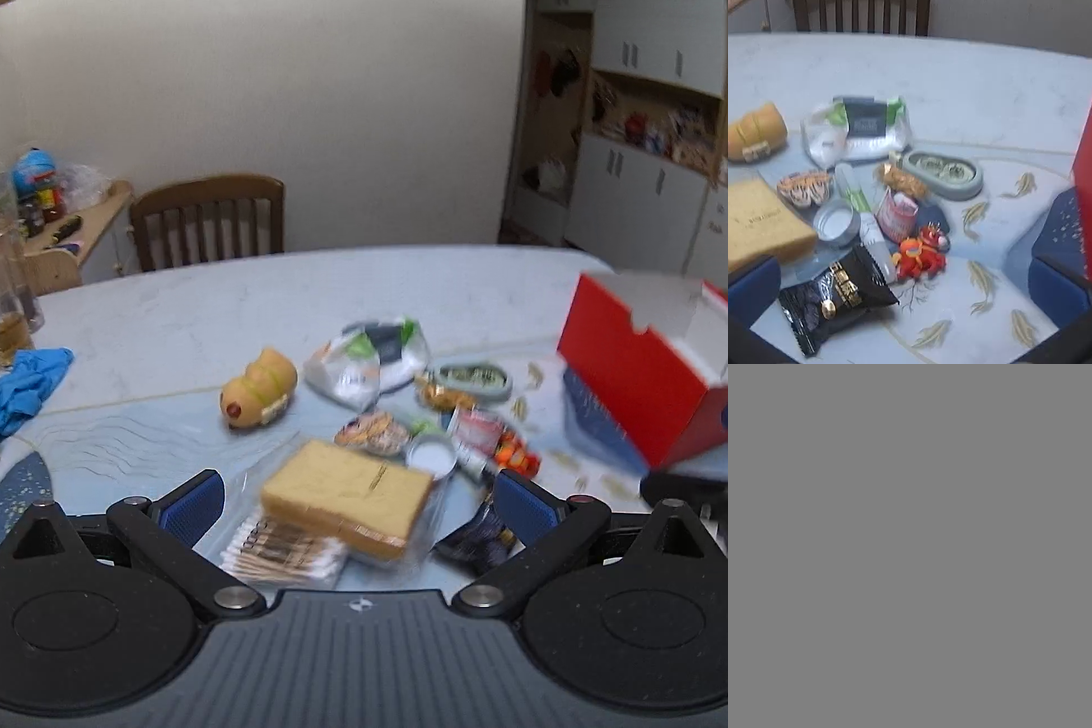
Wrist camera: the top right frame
Operator: Which is farther out, the wrapped bread slab near (x=751, y=222) or the yellow hot-dog toy near (x=754, y=131)?
(1) the wrapped bread slab (2) the yellow hot-dog toy
Robot: (2) the yellow hot-dog toy
Operator: Please tell me whether the black snack packet near (x=837, y=298) or the round lid near (x=837, y=222) is farther from the camera.
(1) the black snack packet (2) the round lid
Robot: (2) the round lid
